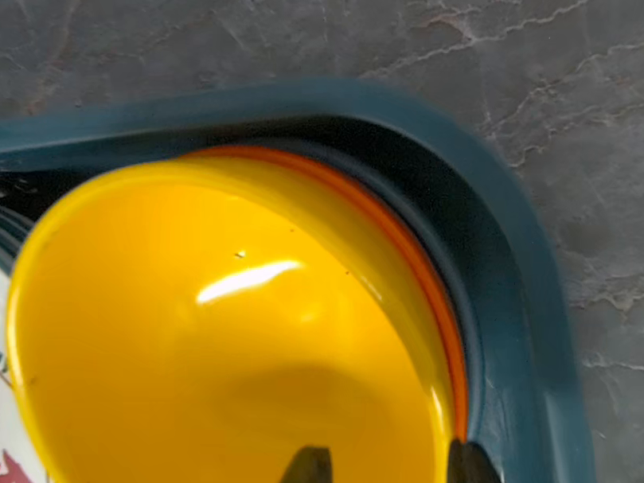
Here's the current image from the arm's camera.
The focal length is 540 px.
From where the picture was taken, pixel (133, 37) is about 21 centimeters away.
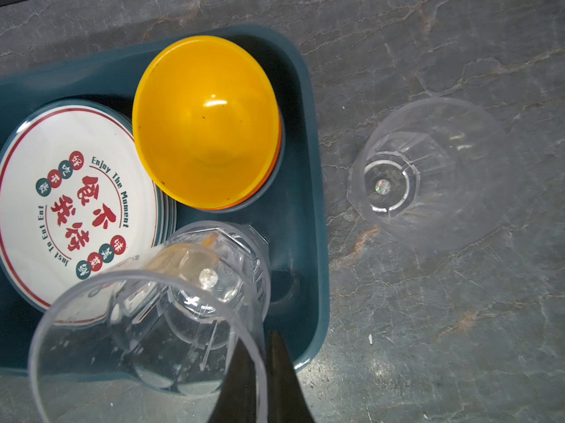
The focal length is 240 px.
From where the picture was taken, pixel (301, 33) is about 24 centimeters away.
